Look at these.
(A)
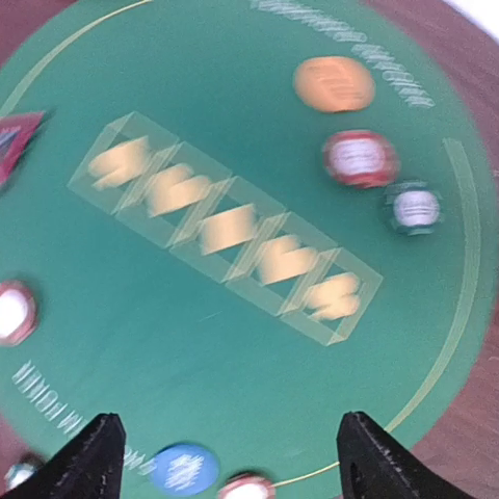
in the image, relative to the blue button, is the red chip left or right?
right

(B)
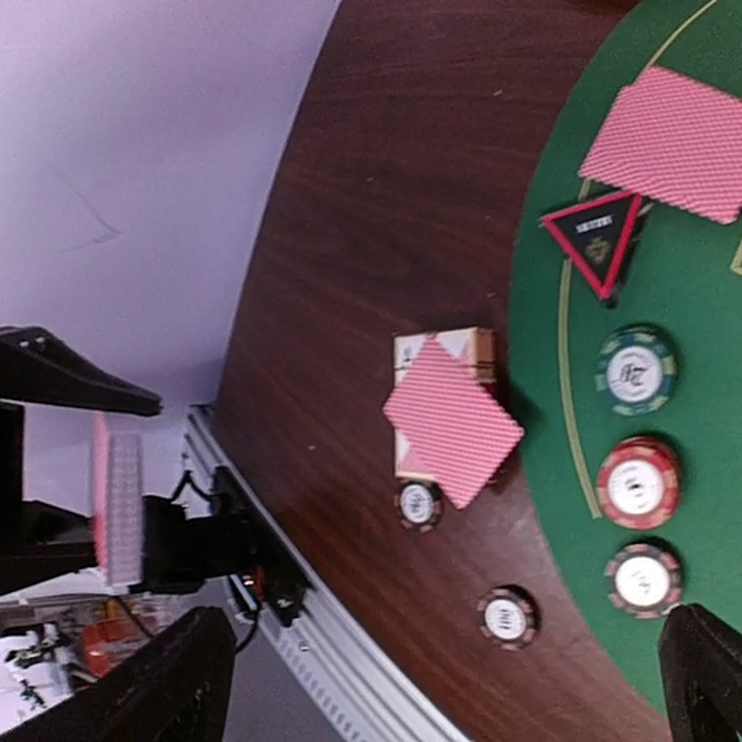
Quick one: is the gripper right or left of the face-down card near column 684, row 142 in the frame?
left

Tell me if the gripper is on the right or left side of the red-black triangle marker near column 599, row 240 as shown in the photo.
left

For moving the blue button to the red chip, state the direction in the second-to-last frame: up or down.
up

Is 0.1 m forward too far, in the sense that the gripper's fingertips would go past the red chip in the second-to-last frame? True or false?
False.

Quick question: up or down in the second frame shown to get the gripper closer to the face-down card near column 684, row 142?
up

